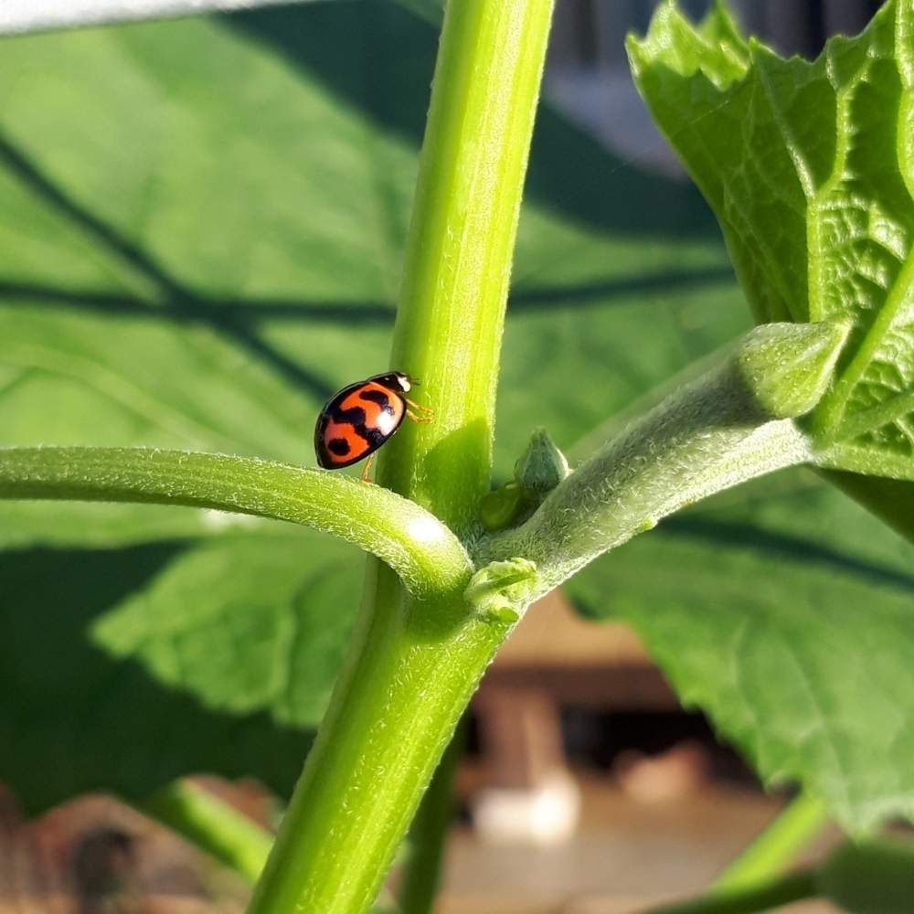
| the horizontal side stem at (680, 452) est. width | 4 mm |
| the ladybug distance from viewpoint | 102 mm |
